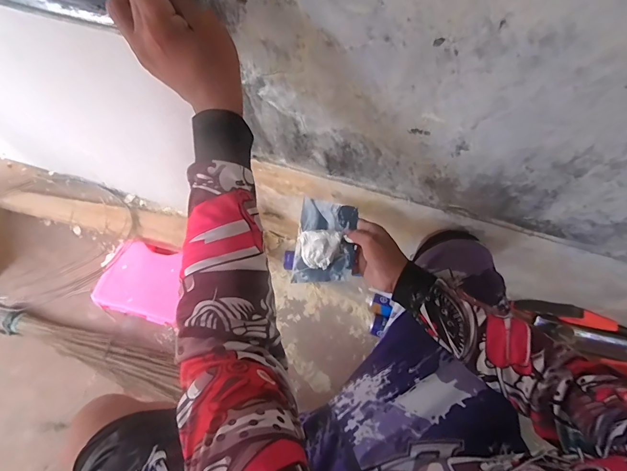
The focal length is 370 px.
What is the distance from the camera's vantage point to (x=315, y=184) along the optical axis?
2.161ft

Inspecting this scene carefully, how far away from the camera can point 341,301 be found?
0.872m

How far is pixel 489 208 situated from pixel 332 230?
24.9cm

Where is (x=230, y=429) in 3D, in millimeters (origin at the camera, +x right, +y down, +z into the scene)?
(-58, 137, 258)

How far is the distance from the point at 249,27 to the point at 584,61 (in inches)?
12.70

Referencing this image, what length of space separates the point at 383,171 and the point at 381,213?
0.132 m

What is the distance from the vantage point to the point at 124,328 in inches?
32.26

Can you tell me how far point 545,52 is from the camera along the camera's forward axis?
32.5 centimetres

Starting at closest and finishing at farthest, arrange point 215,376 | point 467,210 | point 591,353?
point 215,376 → point 467,210 → point 591,353

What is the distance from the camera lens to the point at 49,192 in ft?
3.152

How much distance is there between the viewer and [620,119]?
1.202 feet

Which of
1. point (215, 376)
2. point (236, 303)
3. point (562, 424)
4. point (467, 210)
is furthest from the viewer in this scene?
point (467, 210)

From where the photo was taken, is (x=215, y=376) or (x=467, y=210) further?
(x=467, y=210)

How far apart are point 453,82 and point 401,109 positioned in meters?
0.069

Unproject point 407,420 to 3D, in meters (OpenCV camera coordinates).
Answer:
(0.127, 0.250, 0.493)

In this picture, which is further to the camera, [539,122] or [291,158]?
[291,158]

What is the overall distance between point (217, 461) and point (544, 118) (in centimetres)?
43.9

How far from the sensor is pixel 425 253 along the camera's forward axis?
1.957 feet

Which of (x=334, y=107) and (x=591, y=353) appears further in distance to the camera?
(x=591, y=353)

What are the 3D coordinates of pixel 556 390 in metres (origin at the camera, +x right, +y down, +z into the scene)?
(0.271, 0.173, 0.407)

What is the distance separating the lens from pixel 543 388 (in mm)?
424

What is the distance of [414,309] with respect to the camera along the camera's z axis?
53.6 centimetres

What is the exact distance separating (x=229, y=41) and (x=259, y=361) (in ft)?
0.945
